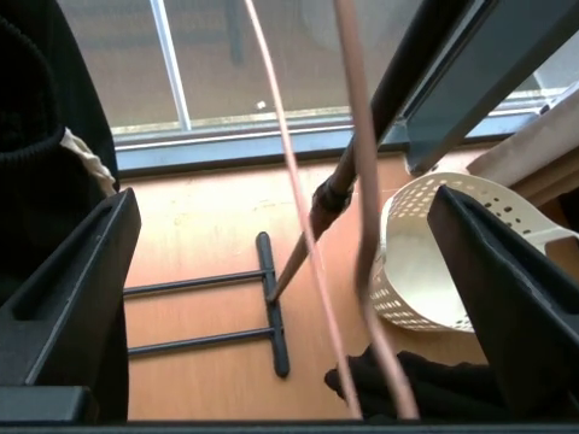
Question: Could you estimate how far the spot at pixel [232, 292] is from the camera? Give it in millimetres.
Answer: 1119 millimetres

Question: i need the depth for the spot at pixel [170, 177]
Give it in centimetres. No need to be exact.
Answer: 122 centimetres

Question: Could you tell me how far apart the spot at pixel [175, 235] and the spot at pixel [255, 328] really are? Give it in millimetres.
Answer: 359 millimetres

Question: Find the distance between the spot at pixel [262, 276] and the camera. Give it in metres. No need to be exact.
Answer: 1.13 metres

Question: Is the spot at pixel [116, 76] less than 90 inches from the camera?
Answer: yes

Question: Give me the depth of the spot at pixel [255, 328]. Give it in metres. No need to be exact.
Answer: 1.09 metres

